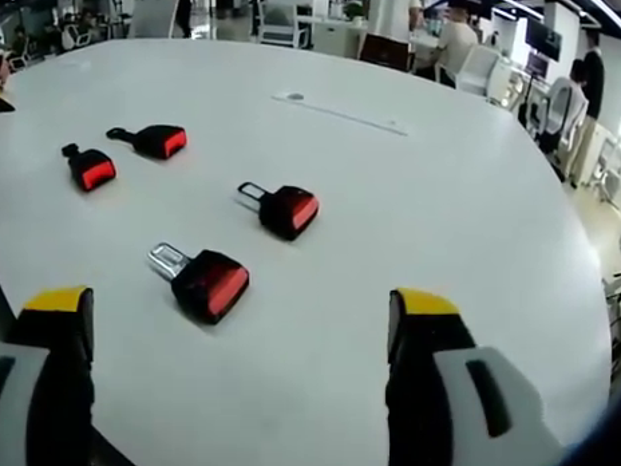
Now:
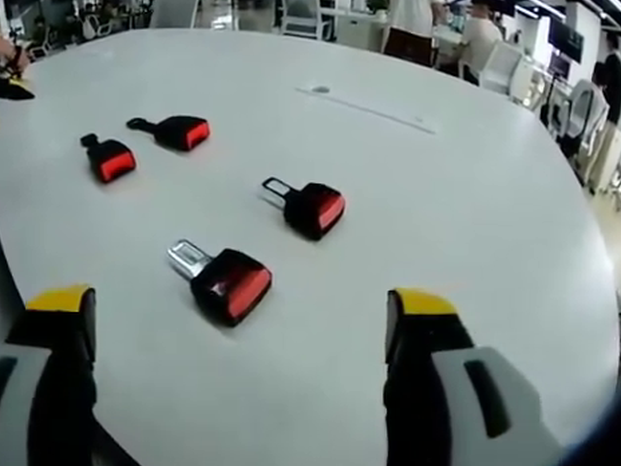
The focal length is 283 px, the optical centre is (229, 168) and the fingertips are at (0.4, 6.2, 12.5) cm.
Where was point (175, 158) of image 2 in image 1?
[154, 166]
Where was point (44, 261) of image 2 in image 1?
[30, 271]
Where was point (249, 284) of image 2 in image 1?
[228, 283]
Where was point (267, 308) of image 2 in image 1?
[245, 306]
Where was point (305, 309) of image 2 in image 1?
[283, 307]
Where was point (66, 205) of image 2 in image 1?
[49, 214]
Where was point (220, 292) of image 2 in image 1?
[200, 292]
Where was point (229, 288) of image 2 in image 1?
[208, 287]
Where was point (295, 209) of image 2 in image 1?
[269, 211]
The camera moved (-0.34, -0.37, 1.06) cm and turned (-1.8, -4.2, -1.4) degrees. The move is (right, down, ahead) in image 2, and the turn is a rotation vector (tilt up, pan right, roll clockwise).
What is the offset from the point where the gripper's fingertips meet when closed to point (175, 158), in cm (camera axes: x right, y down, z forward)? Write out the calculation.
Match in image 1: (154, 166)
Lens distortion: small
Corrected for the turn = (154, 166) rotated by (1.8, 4.2, 1.4) degrees = (176, 156)
Parallax in y = 156 - 158 = -2 px, too small to triangulate
Depth by eye ≈ 36.7 cm
Right of the camera = (x - centre x) · depth / focal length = (175 - 229) · 36.7 / 283 = -7.0 cm
Down from the camera = (y - centre y) · depth / focal length = (158 - 168) · 36.7 / 283 = -1.3 cm
From the fingertips = (right, down, depth) - fingertips = (-7.0, -1.3, 36.7) - (0.4, 6.2, 12.5) = (-7.4, -7.5, 24.2) cm
Between the fingers? no
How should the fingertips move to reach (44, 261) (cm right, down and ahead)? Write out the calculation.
Match in image 1: (30, 271)
Lens distortion: too large to triangulate
Depth by eye ≈ 22.9 cm
Right of the camera ≈ -18.6 cm
Down from the camera ≈ 9.4 cm
From the fingertips = (right, down, depth) - fingertips = (-18.6, 9.4, 22.9) - (0.4, 6.2, 12.5) = (-19.0, 3.2, 10.4) cm
Between the fingers? no
